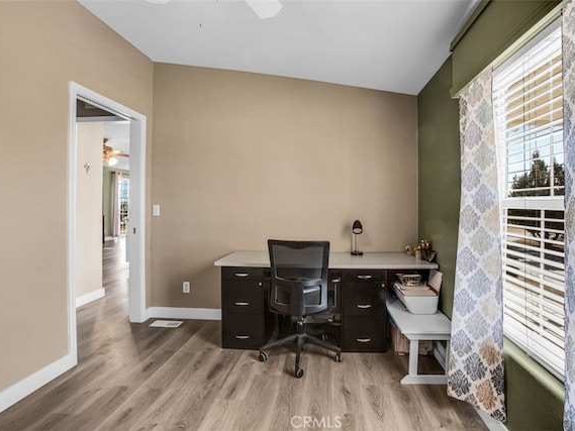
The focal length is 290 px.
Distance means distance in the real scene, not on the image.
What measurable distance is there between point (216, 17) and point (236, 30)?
190mm

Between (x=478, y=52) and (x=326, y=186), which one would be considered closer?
(x=478, y=52)

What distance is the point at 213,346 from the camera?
261 centimetres

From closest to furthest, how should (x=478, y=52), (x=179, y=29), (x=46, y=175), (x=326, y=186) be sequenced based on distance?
(x=478, y=52) < (x=46, y=175) < (x=179, y=29) < (x=326, y=186)

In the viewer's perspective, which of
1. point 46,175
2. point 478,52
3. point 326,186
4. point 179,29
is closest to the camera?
point 478,52

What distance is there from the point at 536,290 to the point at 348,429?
122 centimetres

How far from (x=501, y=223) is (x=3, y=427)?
306 cm

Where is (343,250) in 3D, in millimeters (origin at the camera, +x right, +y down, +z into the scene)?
(609, 386, 3148)

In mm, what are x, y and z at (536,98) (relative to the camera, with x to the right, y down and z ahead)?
(1205, -567, 1377)

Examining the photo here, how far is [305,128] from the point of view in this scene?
3.13m

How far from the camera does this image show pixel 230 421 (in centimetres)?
169

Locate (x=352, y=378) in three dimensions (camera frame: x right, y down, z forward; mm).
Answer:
(477, 1195, 2120)

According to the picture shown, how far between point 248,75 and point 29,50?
5.97 ft

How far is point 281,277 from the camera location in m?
2.36

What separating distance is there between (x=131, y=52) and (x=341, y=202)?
102 inches

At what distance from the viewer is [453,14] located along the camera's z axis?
180cm

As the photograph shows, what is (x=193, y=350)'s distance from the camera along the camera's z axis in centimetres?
254

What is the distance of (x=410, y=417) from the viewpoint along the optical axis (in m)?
1.71

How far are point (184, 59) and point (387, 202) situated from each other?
8.62 feet

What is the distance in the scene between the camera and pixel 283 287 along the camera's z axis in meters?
2.33

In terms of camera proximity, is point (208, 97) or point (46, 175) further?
point (208, 97)

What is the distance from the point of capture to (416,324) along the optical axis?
2138 millimetres

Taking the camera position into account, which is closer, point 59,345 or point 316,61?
point 59,345
